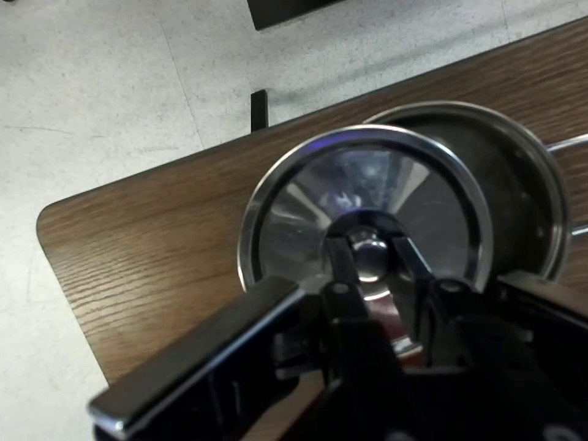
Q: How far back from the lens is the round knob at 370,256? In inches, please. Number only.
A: 6.3
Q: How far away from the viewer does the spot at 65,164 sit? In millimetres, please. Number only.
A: 982
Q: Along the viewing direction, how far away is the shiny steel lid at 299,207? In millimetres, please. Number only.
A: 186
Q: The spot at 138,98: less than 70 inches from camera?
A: Yes.
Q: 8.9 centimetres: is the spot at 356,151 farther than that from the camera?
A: Yes.
